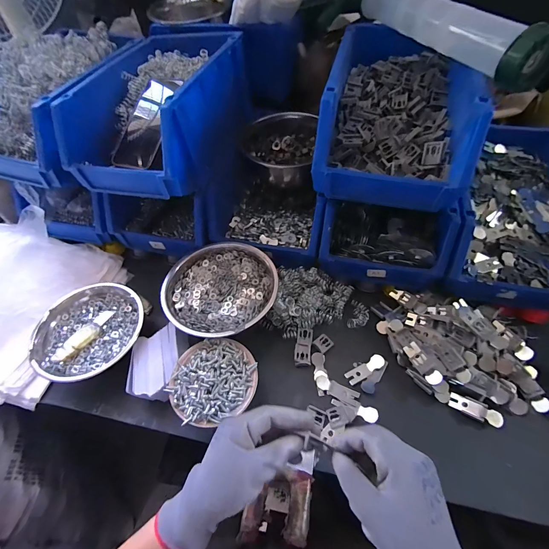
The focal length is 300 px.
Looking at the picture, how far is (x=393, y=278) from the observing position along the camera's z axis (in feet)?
1.675

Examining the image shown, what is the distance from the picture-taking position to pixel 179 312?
0.482 m

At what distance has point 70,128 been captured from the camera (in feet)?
1.500

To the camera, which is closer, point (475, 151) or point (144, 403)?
point (475, 151)

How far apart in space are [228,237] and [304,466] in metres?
0.396

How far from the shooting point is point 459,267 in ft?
1.496

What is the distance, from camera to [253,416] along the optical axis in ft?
0.993

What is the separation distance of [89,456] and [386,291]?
0.822 meters

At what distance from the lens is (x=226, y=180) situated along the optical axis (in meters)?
0.568

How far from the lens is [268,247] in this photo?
1.814ft

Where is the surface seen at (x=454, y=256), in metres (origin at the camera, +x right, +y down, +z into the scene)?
(0.271, -0.027, 0.452)

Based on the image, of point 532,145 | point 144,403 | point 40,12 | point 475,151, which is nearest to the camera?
point 475,151

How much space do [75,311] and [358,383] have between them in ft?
1.596

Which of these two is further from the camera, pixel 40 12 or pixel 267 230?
pixel 40 12

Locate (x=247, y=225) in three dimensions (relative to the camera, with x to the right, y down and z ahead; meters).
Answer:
(-0.053, -0.095, 0.587)

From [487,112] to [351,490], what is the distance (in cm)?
42.1

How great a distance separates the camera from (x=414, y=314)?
494 mm

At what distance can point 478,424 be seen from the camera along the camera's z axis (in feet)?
1.334

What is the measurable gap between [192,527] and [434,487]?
8.11 inches

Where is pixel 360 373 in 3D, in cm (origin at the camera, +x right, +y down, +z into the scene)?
(13.2, 15.0, 45.7)

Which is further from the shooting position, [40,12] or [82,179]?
[40,12]

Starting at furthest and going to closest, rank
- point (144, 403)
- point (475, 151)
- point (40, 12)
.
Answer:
point (40, 12) > point (144, 403) > point (475, 151)

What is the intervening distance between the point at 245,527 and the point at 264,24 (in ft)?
2.595
